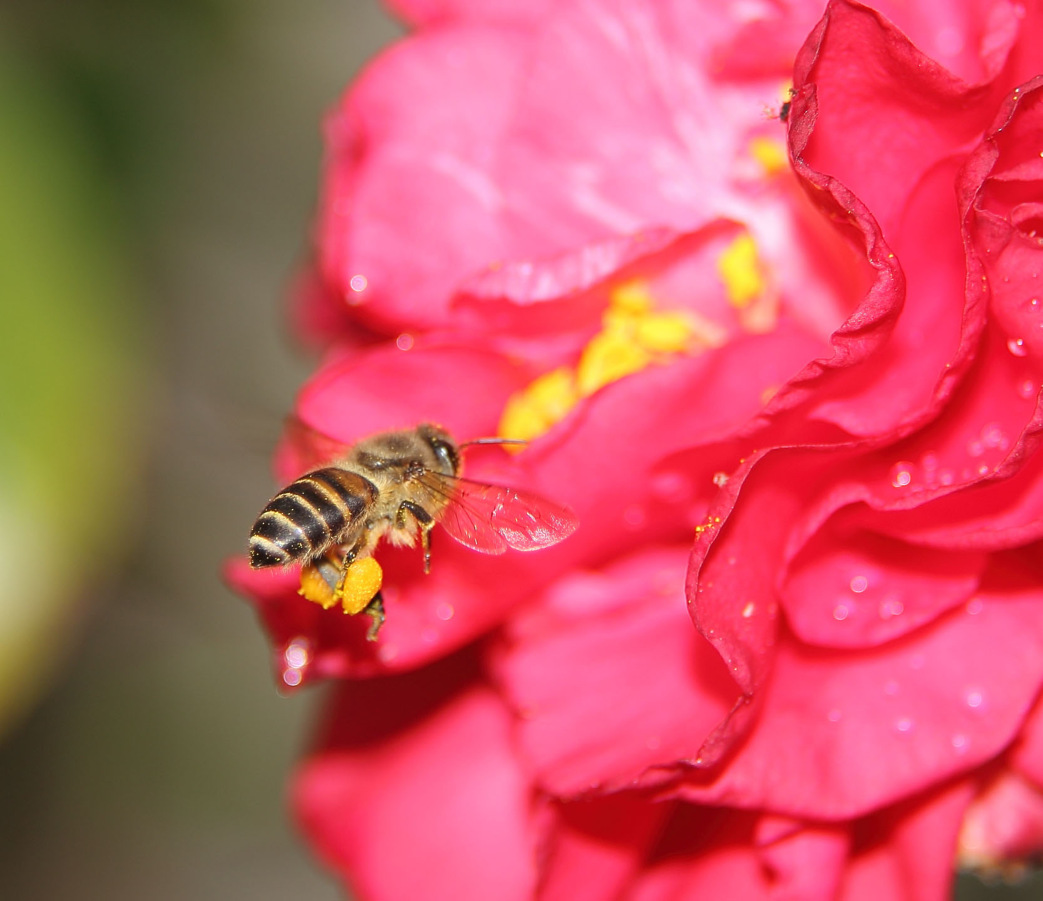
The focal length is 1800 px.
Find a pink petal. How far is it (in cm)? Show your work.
Location: (417, 173)
Endpoints: (374, 325), (461, 25)
Apparent size = sqrt((461 - 374)^2 + (325 - 25)^2) = 312 px
Actual size: about 1.8 cm
Distance from the camera = focal length * actual size / apparent size = 1800 * 1.8 / 312 = 10.4 cm
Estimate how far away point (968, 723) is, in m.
0.085
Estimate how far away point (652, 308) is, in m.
0.097
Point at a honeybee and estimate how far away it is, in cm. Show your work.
Location: (395, 514)
Endpoints: (251, 539), (568, 508)
Apparent size = sqrt((568 - 251)^2 + (539 - 508)^2) = 319 px
Actual size: about 1.6 cm
Distance from the camera = focal length * actual size / apparent size = 1800 * 1.6 / 319 = 9.0 cm
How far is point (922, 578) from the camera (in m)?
0.086
